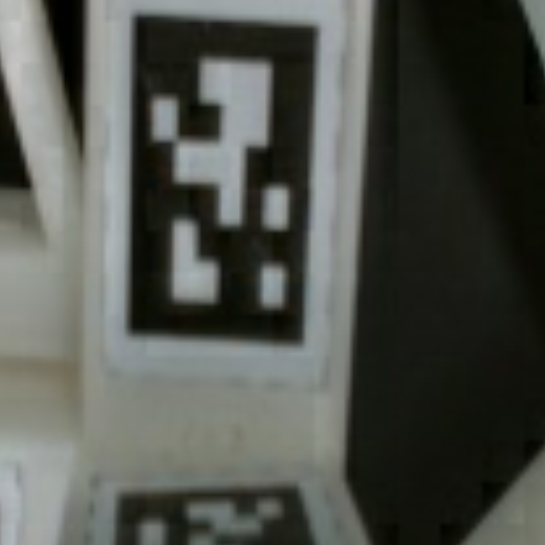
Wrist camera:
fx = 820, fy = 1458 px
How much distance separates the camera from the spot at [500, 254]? 8in
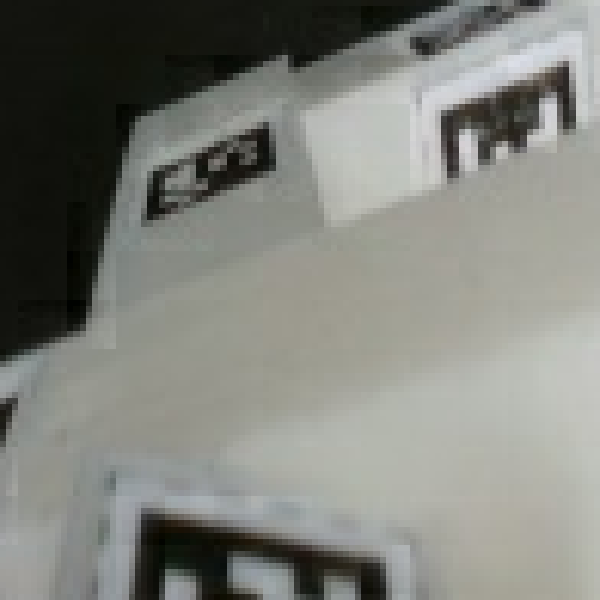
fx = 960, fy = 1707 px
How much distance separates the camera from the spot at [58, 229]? 7in
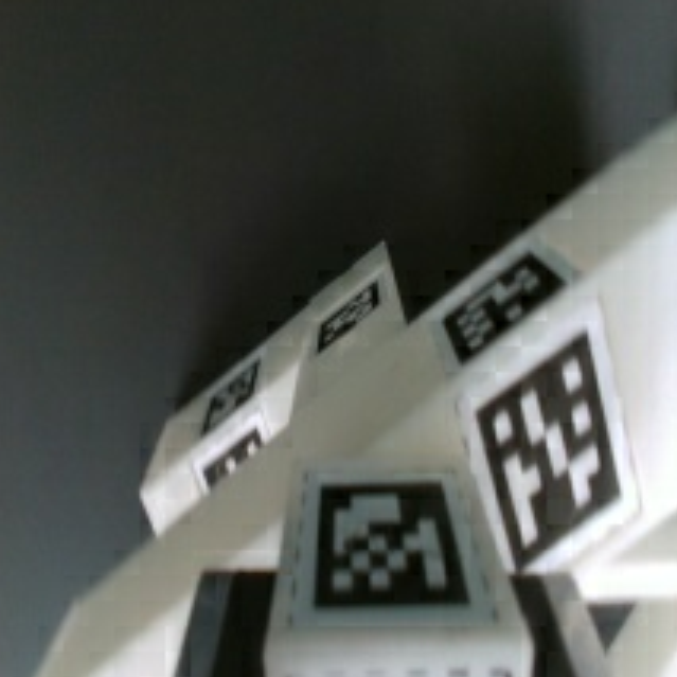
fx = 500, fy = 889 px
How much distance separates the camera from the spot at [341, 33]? 7in
